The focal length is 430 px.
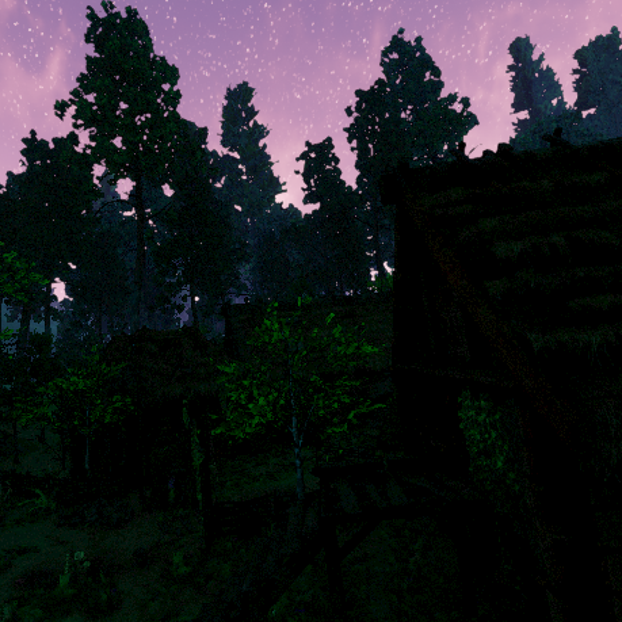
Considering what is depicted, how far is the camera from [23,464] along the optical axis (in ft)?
86.2

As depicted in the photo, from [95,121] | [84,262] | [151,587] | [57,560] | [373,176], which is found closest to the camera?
[151,587]

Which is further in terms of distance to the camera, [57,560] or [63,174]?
[63,174]

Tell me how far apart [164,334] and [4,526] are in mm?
9471

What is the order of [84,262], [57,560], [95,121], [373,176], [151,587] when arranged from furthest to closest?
[373,176], [84,262], [95,121], [57,560], [151,587]

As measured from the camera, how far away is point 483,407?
21.2 ft

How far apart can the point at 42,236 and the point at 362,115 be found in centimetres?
5025

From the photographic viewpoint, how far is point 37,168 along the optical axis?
5749 centimetres

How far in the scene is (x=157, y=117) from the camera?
54.0m

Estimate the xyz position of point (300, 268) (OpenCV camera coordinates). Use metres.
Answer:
(-1.90, -7.22, 68.24)

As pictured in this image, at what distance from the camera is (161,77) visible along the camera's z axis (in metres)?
54.7

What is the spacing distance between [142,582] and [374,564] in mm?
4992

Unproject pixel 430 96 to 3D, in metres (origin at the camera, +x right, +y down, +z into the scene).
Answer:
(20.15, -37.12, 73.32)

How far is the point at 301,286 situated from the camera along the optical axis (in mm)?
44270

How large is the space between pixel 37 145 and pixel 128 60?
19.2m

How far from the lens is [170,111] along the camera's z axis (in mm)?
54324

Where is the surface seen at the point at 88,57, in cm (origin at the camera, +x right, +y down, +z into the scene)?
(-2801, -3228, 5008)

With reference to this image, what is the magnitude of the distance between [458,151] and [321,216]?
61317 mm

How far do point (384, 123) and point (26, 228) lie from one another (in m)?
53.0

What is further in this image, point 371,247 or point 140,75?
point 371,247

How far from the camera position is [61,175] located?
194ft

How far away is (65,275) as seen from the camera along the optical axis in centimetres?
6286
